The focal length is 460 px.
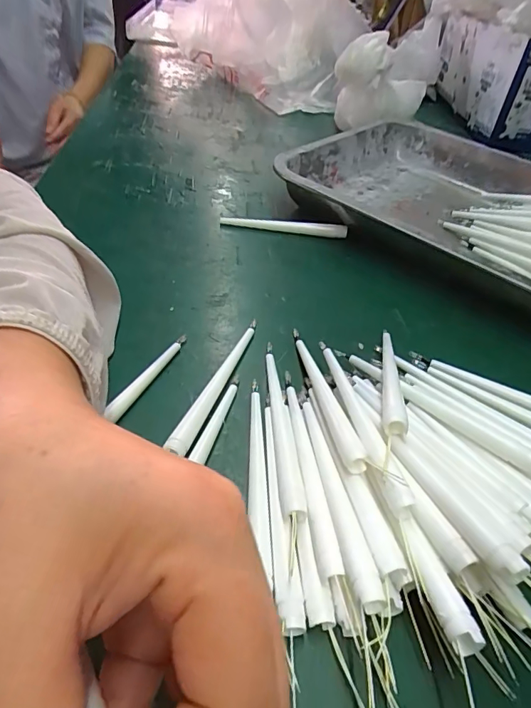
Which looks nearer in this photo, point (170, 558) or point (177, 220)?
point (170, 558)

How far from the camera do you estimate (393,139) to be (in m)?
0.56

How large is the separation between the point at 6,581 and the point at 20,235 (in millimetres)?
168

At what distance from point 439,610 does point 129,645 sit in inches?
4.29

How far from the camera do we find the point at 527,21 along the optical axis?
0.58 metres

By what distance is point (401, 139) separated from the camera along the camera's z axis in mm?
553

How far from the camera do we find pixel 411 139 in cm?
55.2

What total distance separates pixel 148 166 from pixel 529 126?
0.51 meters

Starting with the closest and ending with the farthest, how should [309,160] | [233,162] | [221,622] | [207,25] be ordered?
[221,622] → [309,160] → [233,162] → [207,25]

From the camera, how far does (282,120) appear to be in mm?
657

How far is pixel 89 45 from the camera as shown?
0.93 meters

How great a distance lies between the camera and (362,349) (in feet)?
1.02

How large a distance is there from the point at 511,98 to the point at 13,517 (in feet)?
2.35

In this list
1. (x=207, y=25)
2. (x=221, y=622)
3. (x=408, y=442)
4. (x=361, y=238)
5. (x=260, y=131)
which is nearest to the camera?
(x=221, y=622)

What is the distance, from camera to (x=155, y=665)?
0.13m

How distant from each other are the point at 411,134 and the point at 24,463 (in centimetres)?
57.6

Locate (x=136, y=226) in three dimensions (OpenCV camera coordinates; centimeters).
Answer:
(-11.2, -11.0, 39.6)

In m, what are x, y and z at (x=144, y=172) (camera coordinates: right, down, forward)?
(-0.127, -0.191, 0.479)

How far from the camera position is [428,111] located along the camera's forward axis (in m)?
0.77

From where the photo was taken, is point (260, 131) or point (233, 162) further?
point (260, 131)

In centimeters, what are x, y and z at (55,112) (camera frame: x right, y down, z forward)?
(-36.1, -41.5, 78.6)

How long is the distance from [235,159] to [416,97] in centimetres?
29.1

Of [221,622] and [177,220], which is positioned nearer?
[221,622]
